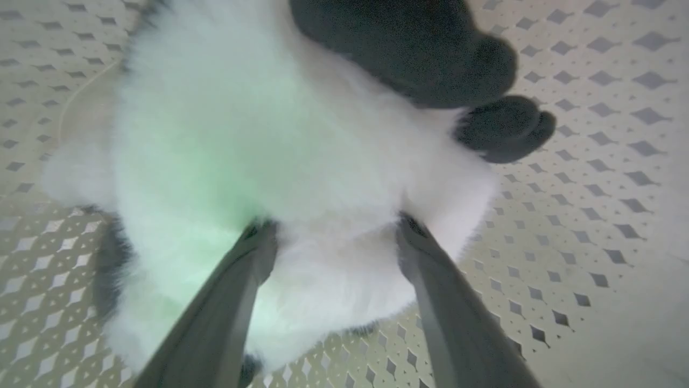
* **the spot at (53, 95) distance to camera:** 13.1 centimetres
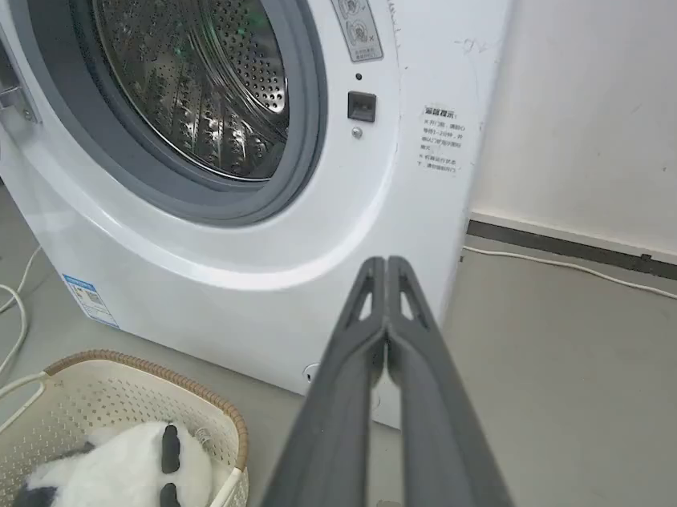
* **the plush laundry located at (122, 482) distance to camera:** 43.7 centimetres
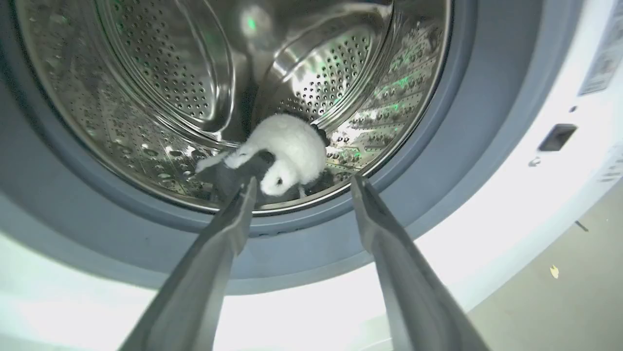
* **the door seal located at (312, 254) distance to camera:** 22.7 centimetres
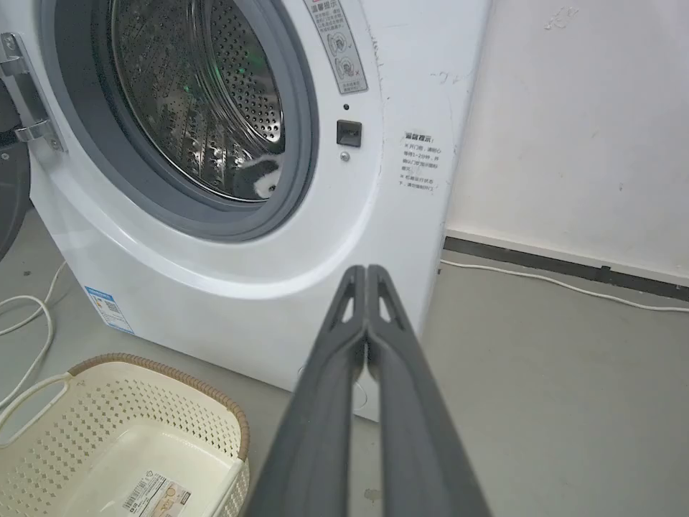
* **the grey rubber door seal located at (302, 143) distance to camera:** 33.0 centimetres
